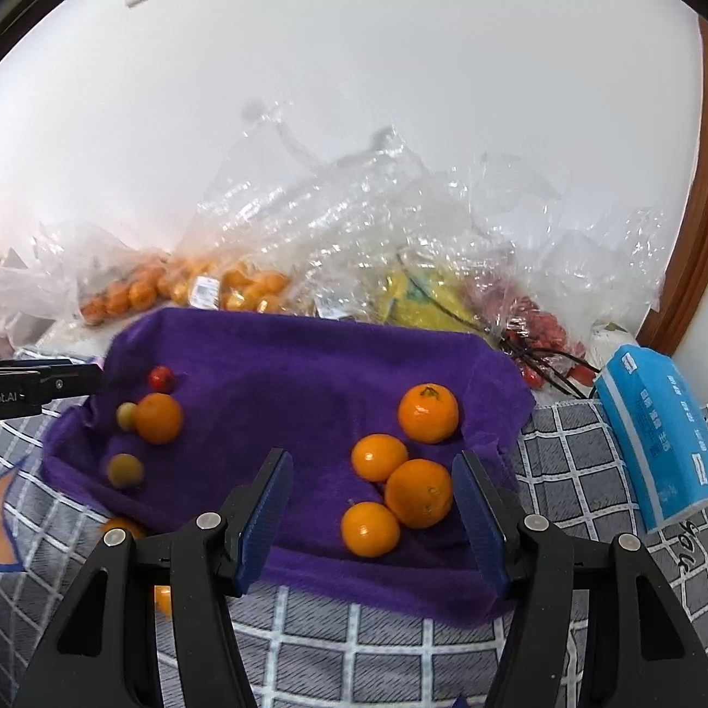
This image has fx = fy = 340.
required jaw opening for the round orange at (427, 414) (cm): 4
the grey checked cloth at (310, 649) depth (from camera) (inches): 5
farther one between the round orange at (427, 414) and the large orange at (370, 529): round orange
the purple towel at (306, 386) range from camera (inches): 11
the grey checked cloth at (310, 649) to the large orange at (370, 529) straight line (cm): 8
